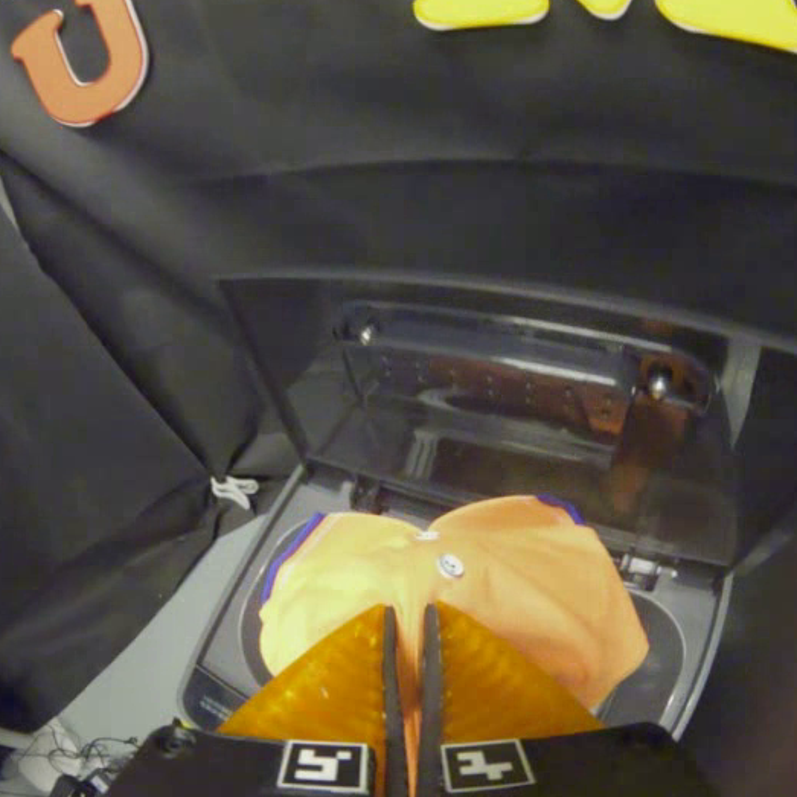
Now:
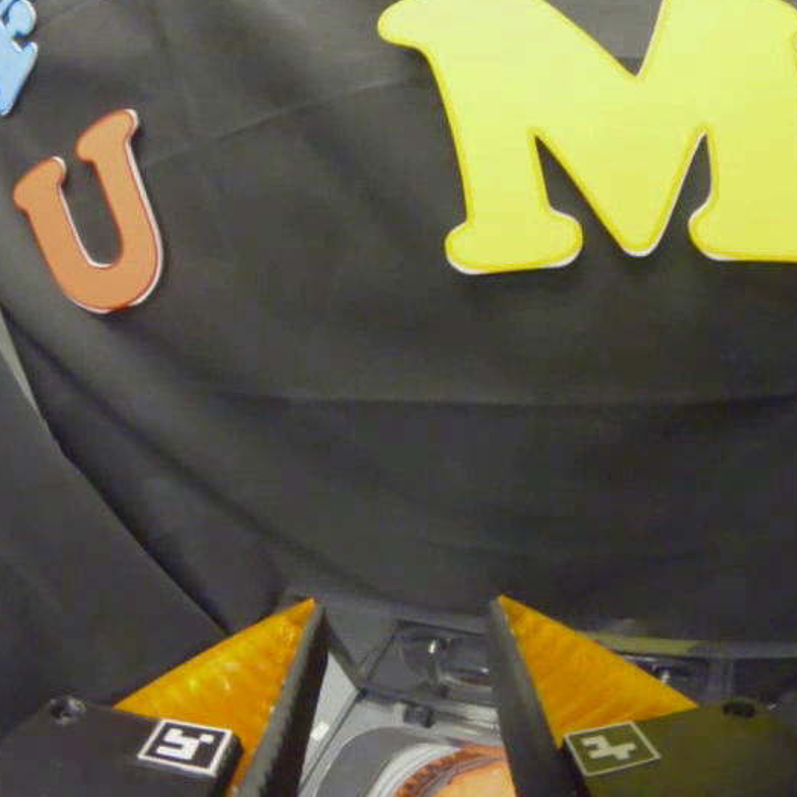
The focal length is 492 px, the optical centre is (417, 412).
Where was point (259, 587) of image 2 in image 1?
[239, 409]
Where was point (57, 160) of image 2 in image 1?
[55, 11]
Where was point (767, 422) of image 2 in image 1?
[761, 211]
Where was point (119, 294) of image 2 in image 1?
[103, 104]
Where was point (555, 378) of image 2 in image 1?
[530, 134]
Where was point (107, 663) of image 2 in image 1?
[80, 503]
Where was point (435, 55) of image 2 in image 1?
out of view
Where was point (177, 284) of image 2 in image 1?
[159, 83]
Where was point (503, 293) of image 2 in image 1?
[475, 49]
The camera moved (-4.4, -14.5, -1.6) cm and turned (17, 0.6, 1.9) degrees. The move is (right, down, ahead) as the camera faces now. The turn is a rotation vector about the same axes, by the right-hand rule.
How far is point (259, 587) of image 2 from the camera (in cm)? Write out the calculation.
Same point in image 1: (239, 409)
Lens distortion: too large to triangulate
Depth by eye ≈ 103.7 cm
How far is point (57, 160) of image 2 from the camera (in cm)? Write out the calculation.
Same point in image 1: (55, 11)
Lens distortion: too large to triangulate
Depth by eye ≈ 44.7 cm
